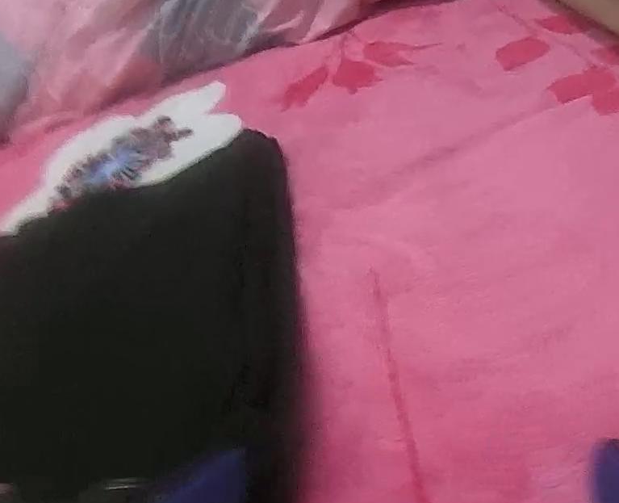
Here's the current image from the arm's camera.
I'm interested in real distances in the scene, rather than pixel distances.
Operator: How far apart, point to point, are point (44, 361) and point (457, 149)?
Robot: It comes to 21.8 cm.
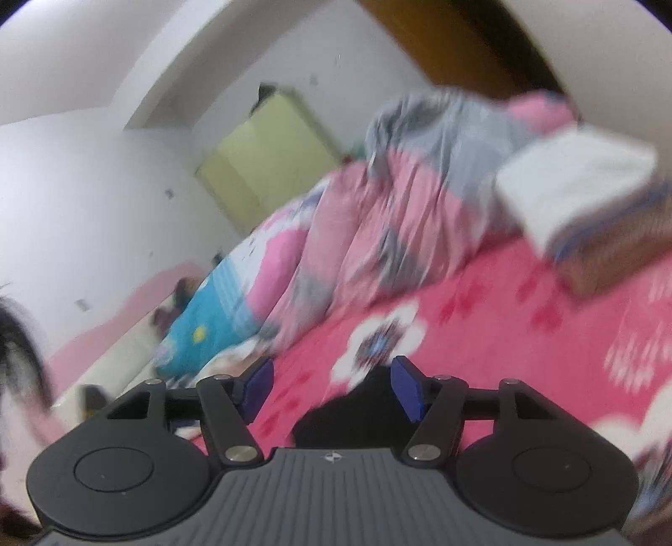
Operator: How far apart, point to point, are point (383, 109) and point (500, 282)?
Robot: It comes to 57.4 cm.
